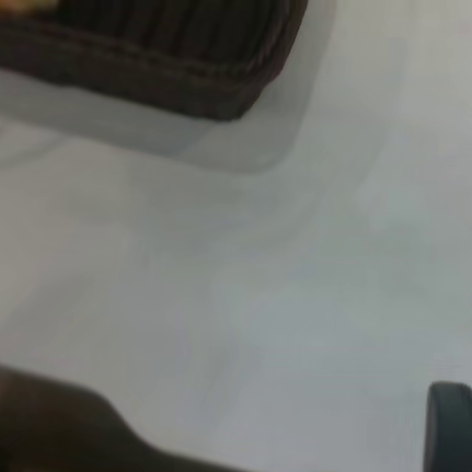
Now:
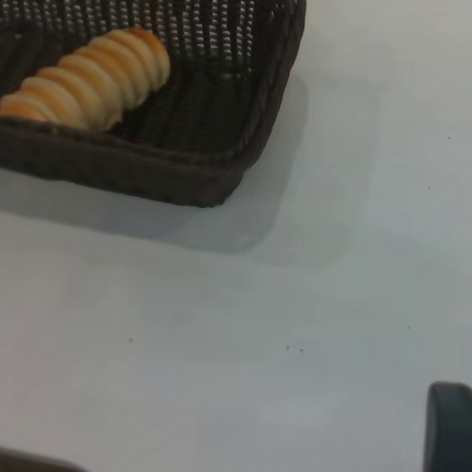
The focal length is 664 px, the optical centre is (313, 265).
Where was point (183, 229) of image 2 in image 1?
[199, 144]
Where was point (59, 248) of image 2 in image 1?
[71, 160]
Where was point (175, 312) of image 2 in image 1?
[191, 233]
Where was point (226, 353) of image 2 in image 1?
[242, 277]
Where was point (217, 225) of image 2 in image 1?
[235, 140]
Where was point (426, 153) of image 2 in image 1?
[463, 66]
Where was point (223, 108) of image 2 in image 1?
[244, 10]
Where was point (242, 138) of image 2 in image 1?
[263, 48]
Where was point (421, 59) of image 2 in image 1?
out of view
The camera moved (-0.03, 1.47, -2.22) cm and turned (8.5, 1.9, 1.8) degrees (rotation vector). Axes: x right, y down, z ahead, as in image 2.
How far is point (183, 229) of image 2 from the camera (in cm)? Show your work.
Match in image 1: (199, 144)
Lens distortion: small
Corrected for the turn = (199, 144) rotated by (-8.5, -1.9, -1.8) degrees = (176, 247)
Shift in y = 247 − 229 = 18 px
Pixels from centre = 247 − 265 = -18 px
Depth = (focal length × move down − pixels from centre × move ahead) ÷ shift = (664 × 1.47 − (-18) × (-2.22)) ÷ 18 = (976.08 − 39.96) ÷ 18 = 936.12 ÷ 18 = 52.0 cm
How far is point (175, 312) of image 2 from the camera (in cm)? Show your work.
Match in image 1: (191, 233)
Lens distortion: small
Corrected for the turn = (191, 233) rotated by (-8.5, -1.9, -1.8) degrees = (168, 336)
Shift in y = 336 − 312 = 24 px
Pixels from centre = 336 − 265 = 71 px
Depth = (focal length × move down − pixels from centre × move ahead) ÷ shift = (664 × 1.47 − 71 × (-2.22)) ÷ 24 = (976.08 − (-157.62)) ÷ 24 = 1133.7 ÷ 24 = 47.2 cm
